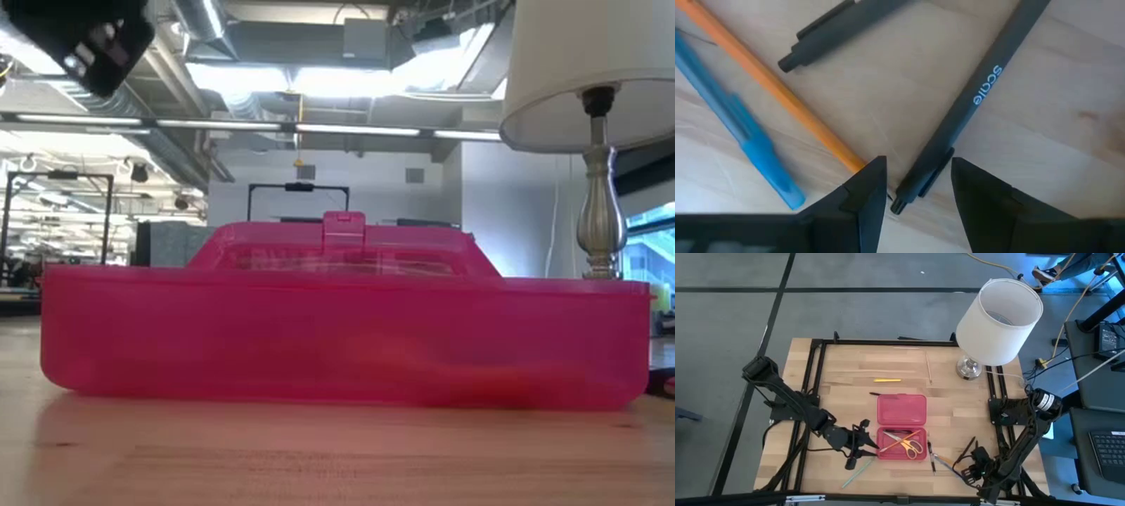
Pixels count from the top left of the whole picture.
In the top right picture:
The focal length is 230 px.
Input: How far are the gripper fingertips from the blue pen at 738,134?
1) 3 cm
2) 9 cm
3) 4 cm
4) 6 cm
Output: 2
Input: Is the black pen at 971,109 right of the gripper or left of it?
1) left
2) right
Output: 2
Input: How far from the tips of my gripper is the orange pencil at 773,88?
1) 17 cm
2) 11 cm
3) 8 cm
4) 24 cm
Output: 3
